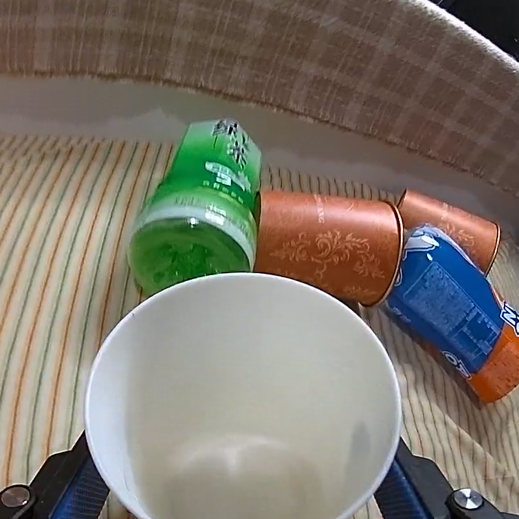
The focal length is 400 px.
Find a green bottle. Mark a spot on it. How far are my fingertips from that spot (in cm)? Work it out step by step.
Where the fingertips would meet: at (236, 419), depth ≈ 13.1 cm
Green bottle: at (195, 229), depth ≈ 18.1 cm
Ahead = object depth − fingertip depth = 18.1 − 13.1 = 5.0 cm
Right of the fingertips ≈ -1.9 cm
Down from the fingertips ≈ -7.4 cm
Distance = √(ahead² + right² + down²) = √(5.0² + (-1.9)² + (-7.4)²) = 9.1 cm
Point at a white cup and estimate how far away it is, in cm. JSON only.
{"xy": [242, 400], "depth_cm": 13.7}
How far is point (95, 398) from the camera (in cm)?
8.9
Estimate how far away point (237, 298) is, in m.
0.11
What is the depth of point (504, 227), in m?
0.43
